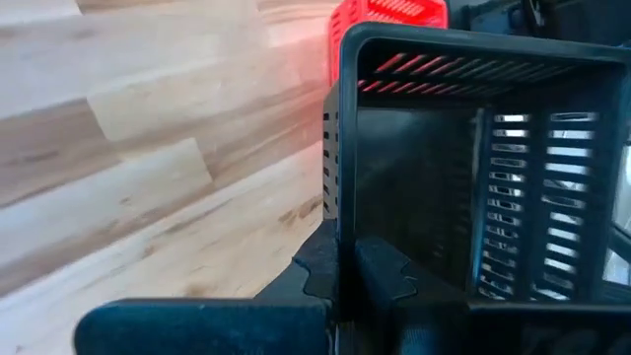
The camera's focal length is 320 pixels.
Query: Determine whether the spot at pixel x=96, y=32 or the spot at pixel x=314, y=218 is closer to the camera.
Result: Between the spot at pixel x=96, y=32 and the spot at pixel x=314, y=218, the one that comes first in depth is the spot at pixel x=96, y=32.
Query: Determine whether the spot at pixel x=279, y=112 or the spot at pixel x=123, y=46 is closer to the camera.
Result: Between the spot at pixel x=279, y=112 and the spot at pixel x=123, y=46, the one that comes first in depth is the spot at pixel x=123, y=46.
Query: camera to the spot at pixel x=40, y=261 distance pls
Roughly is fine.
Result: The spot at pixel x=40, y=261 appears at a camera distance of 0.19 meters.
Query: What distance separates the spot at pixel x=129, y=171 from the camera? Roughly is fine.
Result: The distance between the lens and the spot at pixel x=129, y=171 is 0.21 meters.
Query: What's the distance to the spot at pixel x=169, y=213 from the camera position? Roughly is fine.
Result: The spot at pixel x=169, y=213 lies at roughly 0.23 meters from the camera.
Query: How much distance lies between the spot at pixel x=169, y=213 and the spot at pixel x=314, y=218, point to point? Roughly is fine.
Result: The actual distance between the spot at pixel x=169, y=213 and the spot at pixel x=314, y=218 is close to 0.13 meters.
